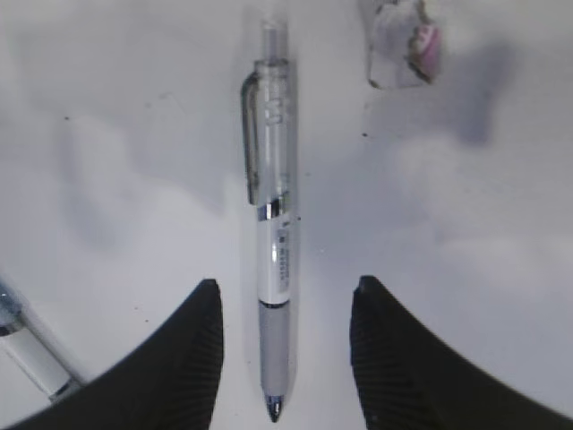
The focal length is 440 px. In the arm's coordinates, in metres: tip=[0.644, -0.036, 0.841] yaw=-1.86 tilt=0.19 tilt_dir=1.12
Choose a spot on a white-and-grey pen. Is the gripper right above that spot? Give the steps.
White-and-grey pen: pixel (273, 225)
Spot straight below the gripper: (301, 227)
Gap right in the image ≈ -0.008 m
Gap up in the image ≈ 0.004 m
Image right, in the arm's axes = (cos(yaw), sin(yaw)) = (cos(-1.86), sin(-1.86)) = (-0.285, -0.958)
Image up, in the arm's axes = (-sin(yaw), cos(yaw)) = (0.958, -0.285)
Move = gap right × image right + gap up × image up = -0.008 × (-0.285, -0.958) + 0.004 × (0.958, -0.285) = (0.006, 0.007) m
Goal = tip + move = (0.644, -0.036) + (0.006, 0.007) = (0.650, -0.029) m
Distance to move = √(0.006² + 0.007²) = 0.009 m
Lined up (within 0.02 m)? 0.009 < 0.02, so yes
